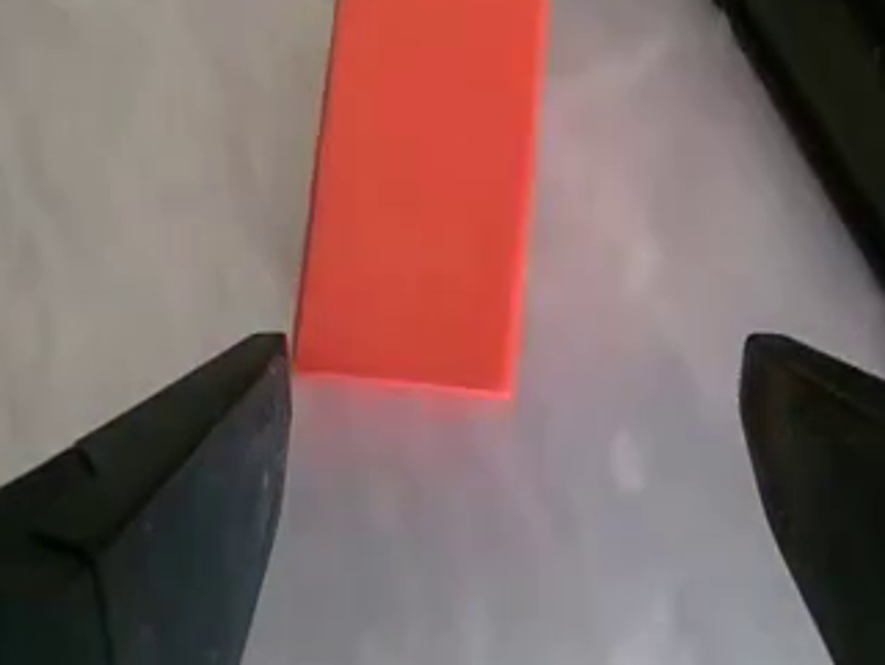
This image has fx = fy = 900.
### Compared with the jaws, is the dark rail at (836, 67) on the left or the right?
right

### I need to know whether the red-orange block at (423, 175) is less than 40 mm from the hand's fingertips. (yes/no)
yes

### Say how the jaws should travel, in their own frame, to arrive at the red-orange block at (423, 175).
1.0 cm left; 2.2 cm up; 1.6 cm forward

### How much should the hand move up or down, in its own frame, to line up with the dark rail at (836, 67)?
3.4 cm up

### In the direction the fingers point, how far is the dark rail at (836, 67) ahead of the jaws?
2.7 cm

